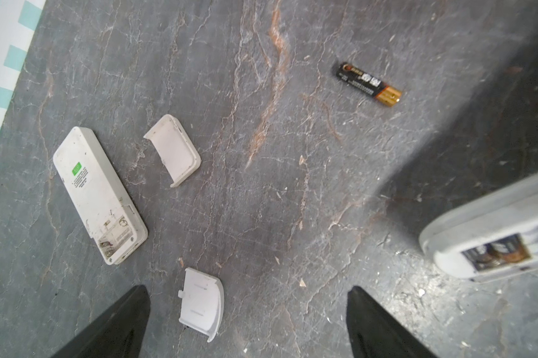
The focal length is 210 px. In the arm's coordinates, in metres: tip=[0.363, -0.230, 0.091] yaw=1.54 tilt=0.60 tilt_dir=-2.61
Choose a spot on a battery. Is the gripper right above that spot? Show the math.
Battery: at (351, 74)
Going straight down, the gripper lands at: (277, 249)
Gap right in the image ≈ 0.053 m
Gap up in the image ≈ 0.120 m
Image right, in the arm's axes = (cos(yaw), sin(yaw)) = (cos(1.54), sin(1.54)) = (0.031, 1.000)
Image up, in the arm's axes = (-sin(yaw), cos(yaw)) = (-1.000, 0.031)
Move = gap right × image right + gap up × image up = 0.053 × (0.031, 1.000) + 0.120 × (-1.000, 0.031) = (-0.118, 0.057) m
New position = tip + move = (0.363, -0.230) + (-0.118, 0.057) = (0.245, -0.173) m
Distance to move = √((-0.118)² + 0.057²) = 0.131 m
Lined up (within 0.02 m)? 0.131 ≥ 0.02, so no
